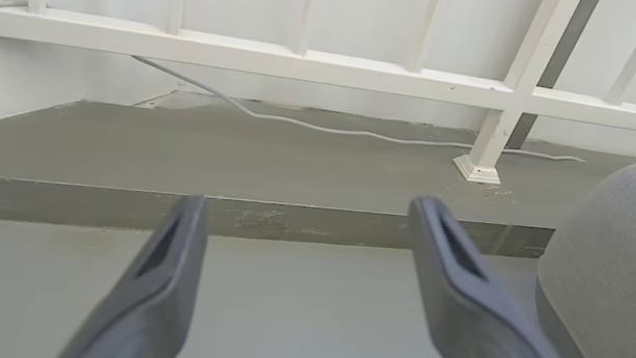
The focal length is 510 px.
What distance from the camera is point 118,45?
0.703 metres

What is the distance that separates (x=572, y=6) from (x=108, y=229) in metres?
0.781

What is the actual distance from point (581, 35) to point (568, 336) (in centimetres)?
67.7

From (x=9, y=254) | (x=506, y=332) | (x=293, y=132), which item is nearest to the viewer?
(x=506, y=332)

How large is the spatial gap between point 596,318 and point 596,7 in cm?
69.0

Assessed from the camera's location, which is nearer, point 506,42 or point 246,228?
point 246,228

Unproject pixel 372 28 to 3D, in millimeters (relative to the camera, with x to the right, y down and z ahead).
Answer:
(96, -271, 917)

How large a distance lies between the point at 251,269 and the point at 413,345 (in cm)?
24.9

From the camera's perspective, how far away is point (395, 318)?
2.370 ft

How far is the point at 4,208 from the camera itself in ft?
2.217

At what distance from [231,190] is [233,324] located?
7.97 inches

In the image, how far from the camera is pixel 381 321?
710 mm

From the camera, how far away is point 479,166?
950 mm

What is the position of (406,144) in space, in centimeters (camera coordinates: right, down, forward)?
(17.2, -6.8, 100.4)

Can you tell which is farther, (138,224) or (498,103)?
(498,103)

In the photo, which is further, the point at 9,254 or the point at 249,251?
the point at 249,251

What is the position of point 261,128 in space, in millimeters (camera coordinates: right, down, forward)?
(-105, -94, 930)

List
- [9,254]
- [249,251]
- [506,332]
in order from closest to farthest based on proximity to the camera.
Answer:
[506,332] → [9,254] → [249,251]

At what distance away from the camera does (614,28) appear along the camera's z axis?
1.017 m

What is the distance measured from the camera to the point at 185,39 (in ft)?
2.353

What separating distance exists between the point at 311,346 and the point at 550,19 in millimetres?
615

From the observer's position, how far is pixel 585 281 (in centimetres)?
61.6

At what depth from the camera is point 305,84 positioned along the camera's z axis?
1016 millimetres
